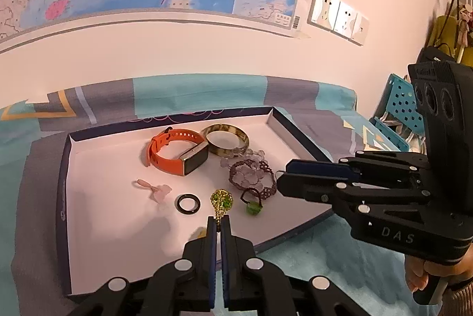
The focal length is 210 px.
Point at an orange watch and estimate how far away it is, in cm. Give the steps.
Position in the image: (192, 159)
Opposite edges: (149, 143), (207, 159)
Size in pixels = sqrt((207 - 149)^2 + (159 - 143)^2) = 60 px
Real size ≈ 6.8 cm
Depth = focal length * real size / size in pixels = 210 * 6.8 / 60 = 23.8 cm
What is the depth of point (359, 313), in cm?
4.6
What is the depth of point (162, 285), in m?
0.066
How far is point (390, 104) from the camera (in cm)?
64.3
